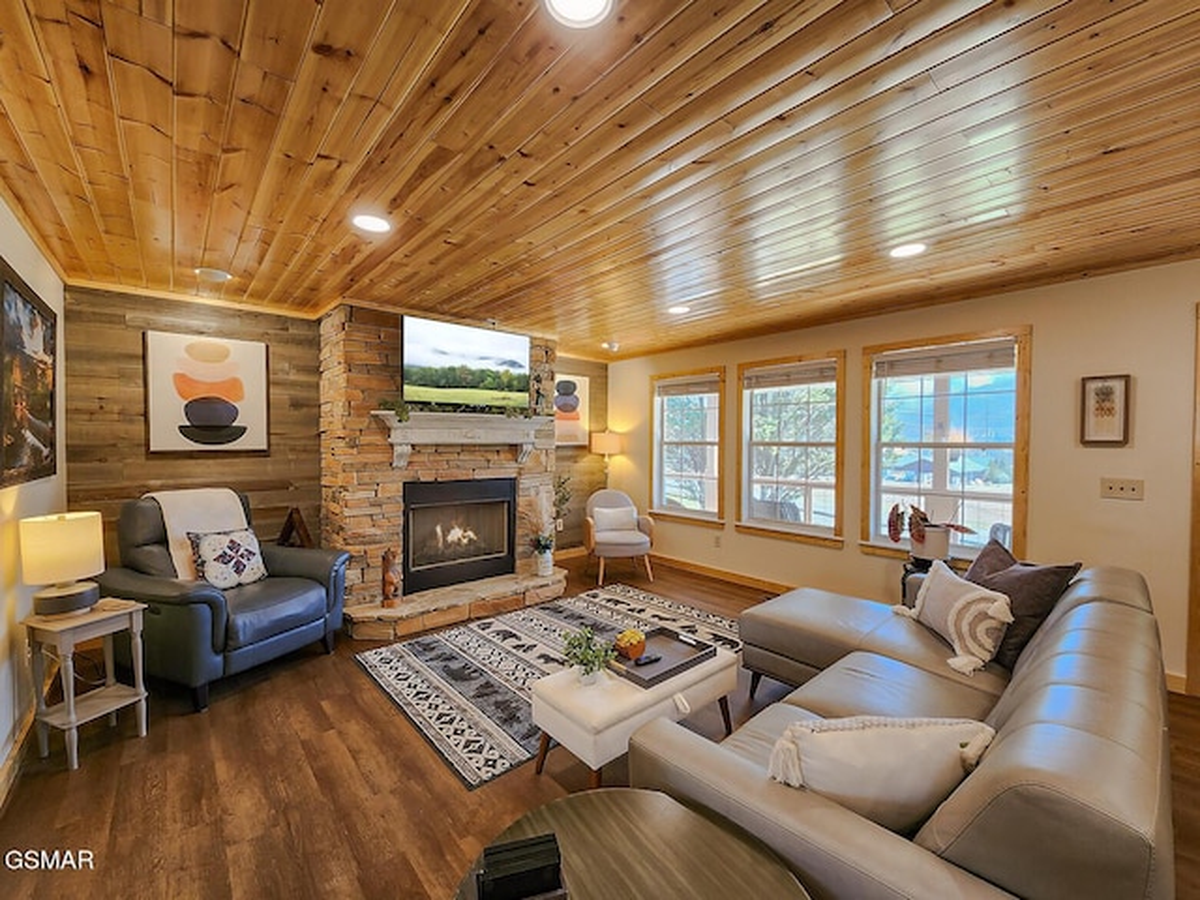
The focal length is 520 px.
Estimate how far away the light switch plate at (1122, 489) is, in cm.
308.4
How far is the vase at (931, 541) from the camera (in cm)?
342.0
